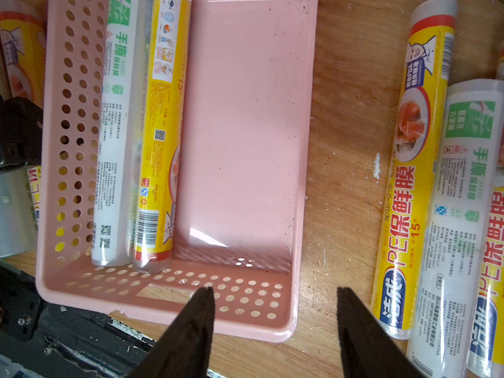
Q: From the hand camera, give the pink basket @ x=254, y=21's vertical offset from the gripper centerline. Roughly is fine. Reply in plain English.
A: I'd say 125 mm up.
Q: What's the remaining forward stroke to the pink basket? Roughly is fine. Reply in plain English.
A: That'd be 255 mm.
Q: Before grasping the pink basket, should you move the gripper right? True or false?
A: false
